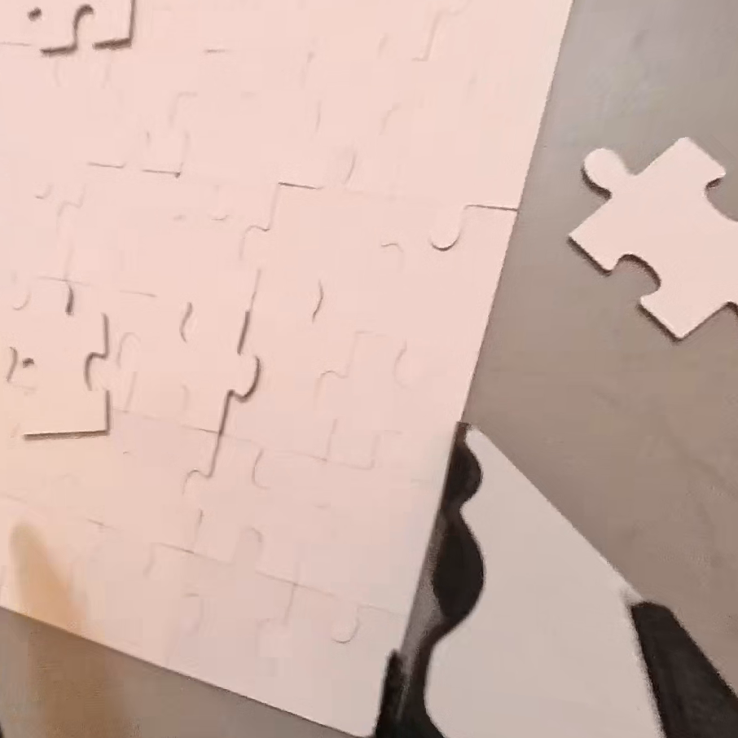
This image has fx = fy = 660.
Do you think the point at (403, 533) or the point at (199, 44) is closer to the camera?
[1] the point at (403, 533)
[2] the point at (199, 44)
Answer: 1
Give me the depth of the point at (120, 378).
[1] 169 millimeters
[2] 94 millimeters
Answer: 1
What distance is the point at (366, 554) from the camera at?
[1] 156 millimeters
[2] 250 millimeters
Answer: 1
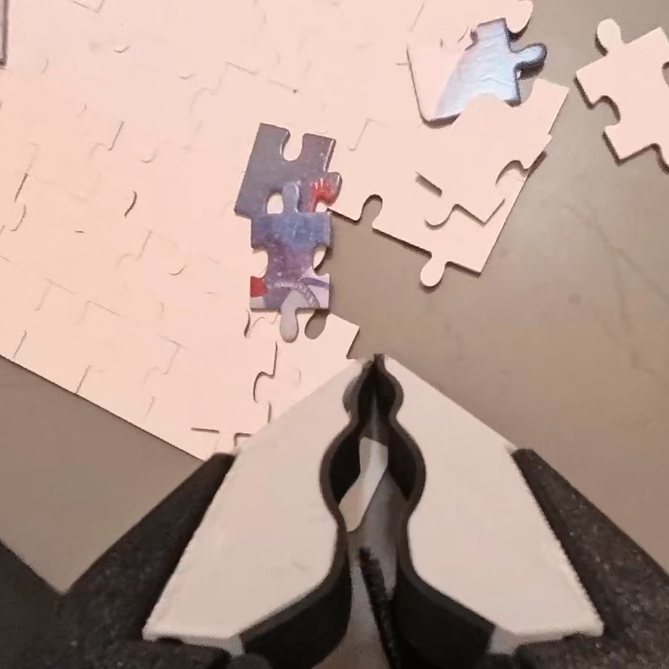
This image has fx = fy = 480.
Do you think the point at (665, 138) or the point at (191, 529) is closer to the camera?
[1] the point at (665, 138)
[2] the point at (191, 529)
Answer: 2
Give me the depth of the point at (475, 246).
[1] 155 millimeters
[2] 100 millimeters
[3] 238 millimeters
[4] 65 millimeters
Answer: 1
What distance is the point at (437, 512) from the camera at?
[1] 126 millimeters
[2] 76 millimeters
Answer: 2
